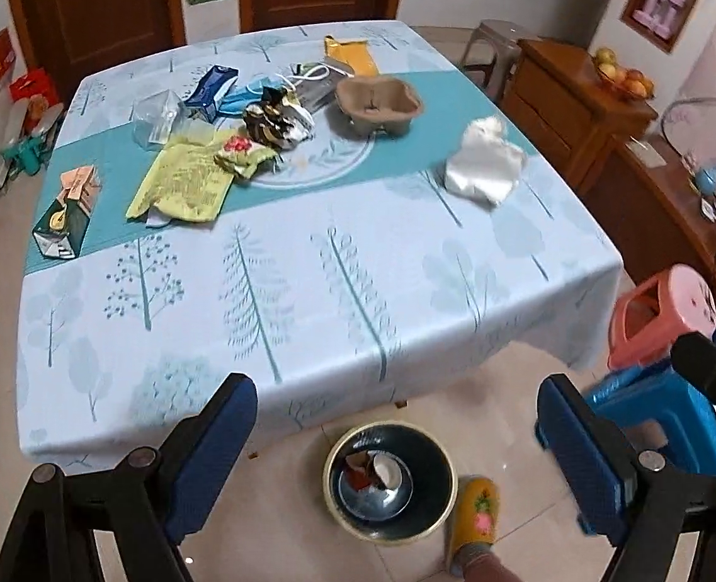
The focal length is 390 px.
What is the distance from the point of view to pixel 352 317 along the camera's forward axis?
1.040 ft

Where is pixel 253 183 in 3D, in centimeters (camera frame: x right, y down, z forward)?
(-11.1, -11.1, 38.6)

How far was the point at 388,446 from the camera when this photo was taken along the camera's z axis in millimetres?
806

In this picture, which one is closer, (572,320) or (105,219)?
(105,219)

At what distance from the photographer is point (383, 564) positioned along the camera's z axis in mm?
726

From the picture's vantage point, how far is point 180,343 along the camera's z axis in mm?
293

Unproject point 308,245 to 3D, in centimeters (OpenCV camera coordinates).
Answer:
(-4.5, -4.1, 35.1)

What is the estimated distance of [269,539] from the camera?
2.422ft

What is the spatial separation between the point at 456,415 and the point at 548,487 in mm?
328

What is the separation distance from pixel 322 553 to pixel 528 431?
0.603 m

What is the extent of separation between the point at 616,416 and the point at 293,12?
7.775 ft

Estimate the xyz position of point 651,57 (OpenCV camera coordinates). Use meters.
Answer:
(1.121, -0.908, 0.971)

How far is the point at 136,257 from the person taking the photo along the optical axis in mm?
331

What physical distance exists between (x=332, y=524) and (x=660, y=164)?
1.540 m

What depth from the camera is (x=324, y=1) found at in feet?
5.883

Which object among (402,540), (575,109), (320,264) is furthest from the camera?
(575,109)

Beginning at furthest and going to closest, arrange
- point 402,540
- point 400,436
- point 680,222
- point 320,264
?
point 680,222 → point 400,436 → point 402,540 → point 320,264

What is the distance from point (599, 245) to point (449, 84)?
33.4cm

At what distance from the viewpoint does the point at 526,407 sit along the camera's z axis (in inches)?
37.02

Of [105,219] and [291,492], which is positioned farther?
[291,492]

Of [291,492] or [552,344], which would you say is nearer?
[552,344]

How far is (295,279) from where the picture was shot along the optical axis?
33.2 cm

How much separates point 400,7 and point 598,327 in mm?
2191
